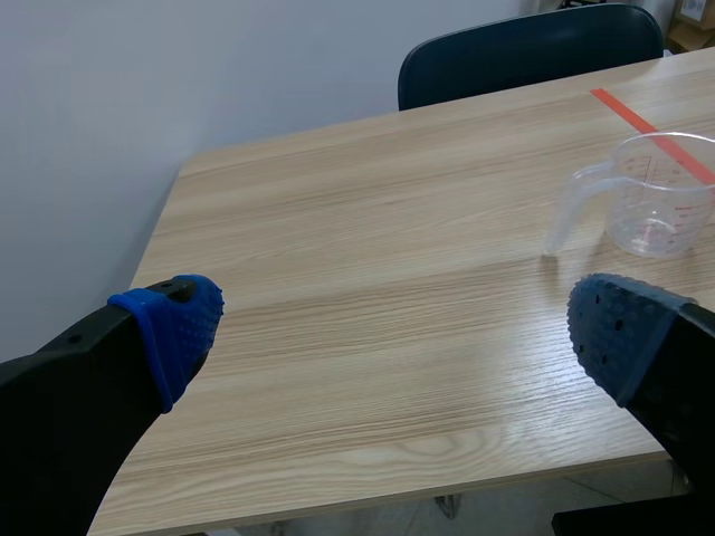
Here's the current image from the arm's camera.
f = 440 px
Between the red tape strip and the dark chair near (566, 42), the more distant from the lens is the dark chair.
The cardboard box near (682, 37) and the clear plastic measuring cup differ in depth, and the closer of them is the clear plastic measuring cup.
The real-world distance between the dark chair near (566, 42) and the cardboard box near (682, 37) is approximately 198 centimetres.
